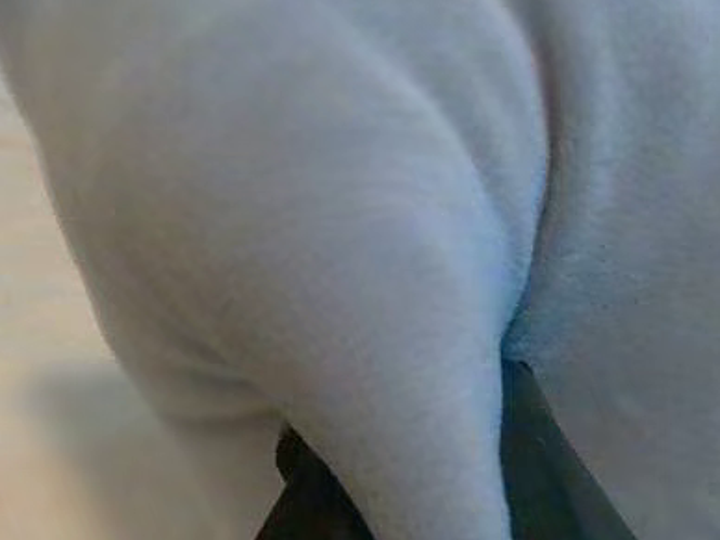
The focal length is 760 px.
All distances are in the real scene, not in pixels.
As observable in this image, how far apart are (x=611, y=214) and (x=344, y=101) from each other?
3.6 centimetres

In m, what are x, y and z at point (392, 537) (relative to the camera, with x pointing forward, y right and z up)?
(0.059, 0.003, -0.021)

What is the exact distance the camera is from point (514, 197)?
0.08 m

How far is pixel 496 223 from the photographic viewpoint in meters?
0.08

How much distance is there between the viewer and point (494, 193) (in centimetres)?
8.2

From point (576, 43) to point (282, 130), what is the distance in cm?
4.0

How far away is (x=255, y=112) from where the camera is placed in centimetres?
7.9

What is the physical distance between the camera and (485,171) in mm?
82

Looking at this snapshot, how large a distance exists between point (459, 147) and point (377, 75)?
0.01 m

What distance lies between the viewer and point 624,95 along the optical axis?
3.74 inches

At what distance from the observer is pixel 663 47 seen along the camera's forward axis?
0.319ft

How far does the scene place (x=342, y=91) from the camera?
8.0 cm

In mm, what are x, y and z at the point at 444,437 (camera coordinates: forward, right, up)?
(60, 7, -13)

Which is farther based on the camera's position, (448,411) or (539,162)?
(539,162)

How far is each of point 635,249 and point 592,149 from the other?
1.3 cm

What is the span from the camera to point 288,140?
0.248ft

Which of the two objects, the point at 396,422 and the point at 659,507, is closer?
the point at 396,422

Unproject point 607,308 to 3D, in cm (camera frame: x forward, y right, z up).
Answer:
(9.2, 3.0, -0.5)

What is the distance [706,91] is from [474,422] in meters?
0.06
